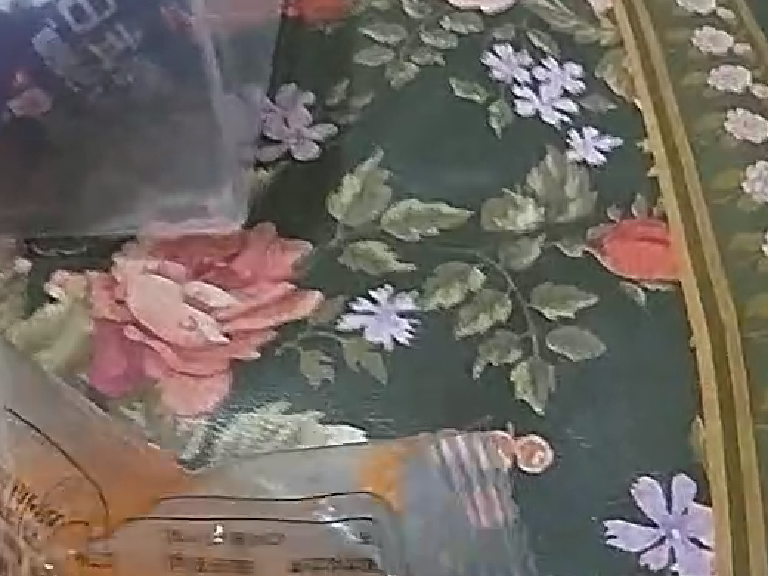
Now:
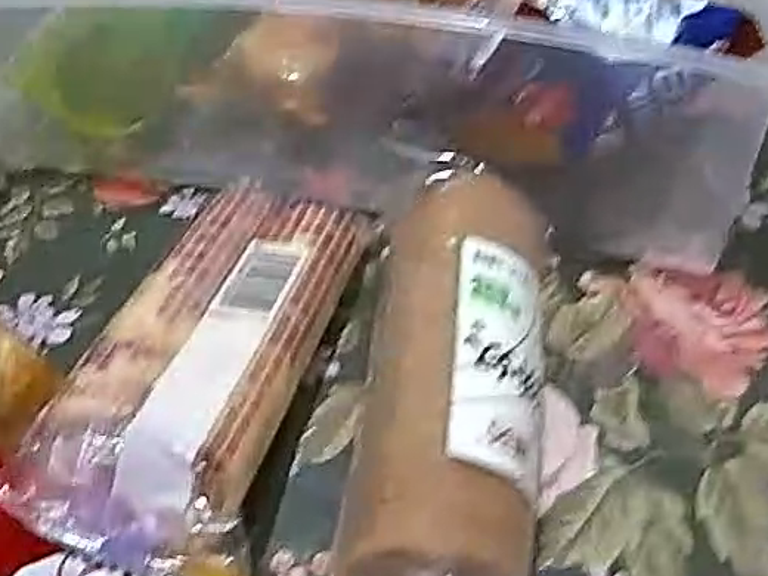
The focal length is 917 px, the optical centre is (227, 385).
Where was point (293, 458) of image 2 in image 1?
out of view
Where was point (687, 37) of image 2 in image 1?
out of view
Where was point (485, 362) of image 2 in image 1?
out of view
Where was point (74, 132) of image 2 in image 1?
out of view
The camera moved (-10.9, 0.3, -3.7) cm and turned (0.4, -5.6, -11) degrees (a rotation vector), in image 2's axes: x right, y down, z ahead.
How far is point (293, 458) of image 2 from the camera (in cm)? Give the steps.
Same point in image 1: out of view, so can't triangulate
Depth by eye ≈ 20.4 cm
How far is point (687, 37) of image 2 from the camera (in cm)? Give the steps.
Same point in image 1: out of view, so can't triangulate
Depth by eye ≈ 20.0 cm
